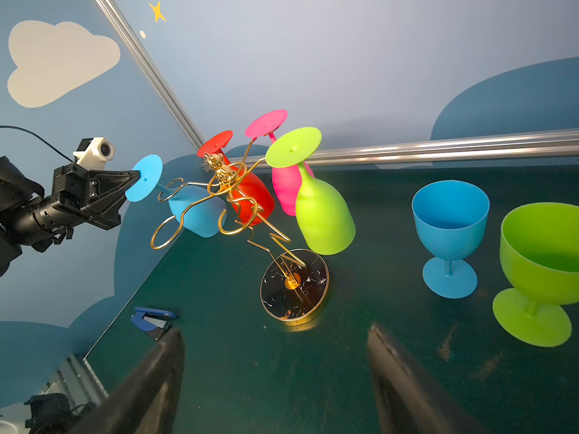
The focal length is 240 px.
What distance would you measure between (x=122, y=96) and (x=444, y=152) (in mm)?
913

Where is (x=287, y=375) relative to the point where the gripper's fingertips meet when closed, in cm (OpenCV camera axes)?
(0.3, 20.9, 34.1)

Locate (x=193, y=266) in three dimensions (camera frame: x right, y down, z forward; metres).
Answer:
(-0.292, 0.136, 0.725)

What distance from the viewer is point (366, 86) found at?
536mm

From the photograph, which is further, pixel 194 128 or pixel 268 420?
pixel 194 128

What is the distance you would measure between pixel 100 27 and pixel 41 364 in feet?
2.988

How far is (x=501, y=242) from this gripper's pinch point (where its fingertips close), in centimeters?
31.8

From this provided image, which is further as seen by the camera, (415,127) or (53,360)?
(53,360)

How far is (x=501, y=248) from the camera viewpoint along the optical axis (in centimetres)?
30.2

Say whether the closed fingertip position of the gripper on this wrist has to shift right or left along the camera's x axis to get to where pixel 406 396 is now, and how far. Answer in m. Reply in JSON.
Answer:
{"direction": "right", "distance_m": 0.042}

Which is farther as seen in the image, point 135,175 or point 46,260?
point 46,260

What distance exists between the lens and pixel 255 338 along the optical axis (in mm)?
503

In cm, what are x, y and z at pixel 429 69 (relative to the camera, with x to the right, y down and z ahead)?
(26.4, -26.4, 46.8)

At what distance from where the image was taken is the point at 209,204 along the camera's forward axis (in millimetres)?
441

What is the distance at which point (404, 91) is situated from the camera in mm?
514

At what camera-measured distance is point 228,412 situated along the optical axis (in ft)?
1.436

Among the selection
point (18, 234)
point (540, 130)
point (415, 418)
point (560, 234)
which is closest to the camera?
point (415, 418)

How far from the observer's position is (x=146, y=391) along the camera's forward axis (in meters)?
0.070

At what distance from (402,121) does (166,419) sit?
0.622 metres

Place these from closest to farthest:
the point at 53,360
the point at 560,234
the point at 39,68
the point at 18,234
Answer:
the point at 560,234
the point at 18,234
the point at 39,68
the point at 53,360

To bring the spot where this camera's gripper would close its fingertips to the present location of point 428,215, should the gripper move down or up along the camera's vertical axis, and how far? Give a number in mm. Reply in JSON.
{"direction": "up", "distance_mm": 48}

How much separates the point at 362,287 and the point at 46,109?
2.871 ft

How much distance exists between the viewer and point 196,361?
1.716 ft

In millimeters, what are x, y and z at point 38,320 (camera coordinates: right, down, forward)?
(-675, 260, 623)

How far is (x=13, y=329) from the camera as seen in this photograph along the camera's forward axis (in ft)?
1.922

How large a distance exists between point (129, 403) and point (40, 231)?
435 mm

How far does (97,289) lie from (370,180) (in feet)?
2.831
